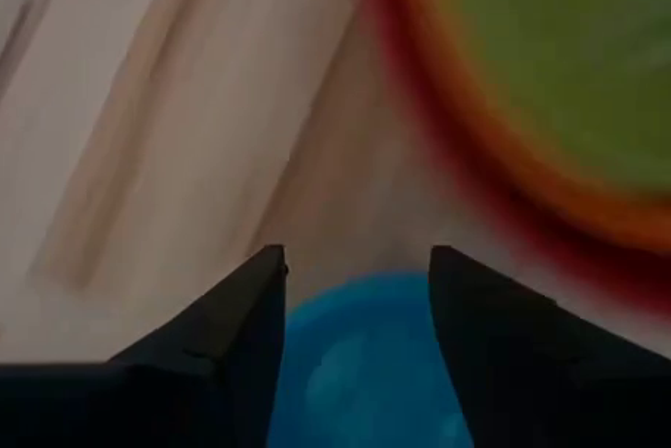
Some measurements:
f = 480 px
The distance from the gripper fingertips to the orange bowl at 646,226 is what? Roughly is fine. Tell me briefly. -> That's about 13 cm.
From the hand camera, give the blue bowl at 366,394's vertical offset from the gripper centerline. Roughly is fine. Tell me briefly. -> Around 13 cm down, I think.
How far forward must the end effector still travel before its fingertips draw even with the blue bowl at 366,394? Roughly is fine. Tell me briefly. -> 10 cm forward.
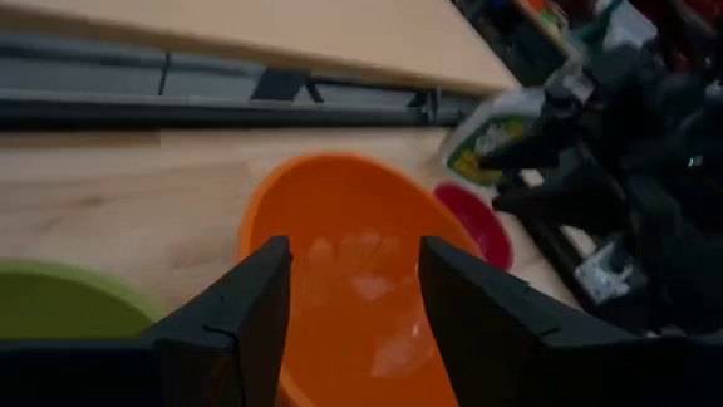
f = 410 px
The distance from the gripper fingertips to the orange bowl at 353,212 is what? Roughly is fine. Tell me briefly. -> That's about 24 cm.
From the hand camera, give the lime green bowl at 1,299's vertical offset from the gripper centerline. Roughly is fine. Tell me briefly. -> Around 6 cm down, I think.
How far forward must the end effector still travel before its fingertips draw even with the lime green bowl at 1,299? Roughly is fine. Tell me briefly. -> 6 cm forward.
